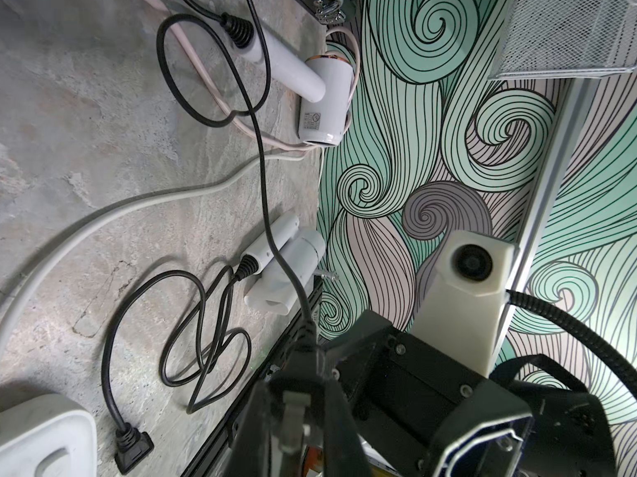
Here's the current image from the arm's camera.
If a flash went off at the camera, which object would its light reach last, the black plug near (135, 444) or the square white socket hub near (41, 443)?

the black plug

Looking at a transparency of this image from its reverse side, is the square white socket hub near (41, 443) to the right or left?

right

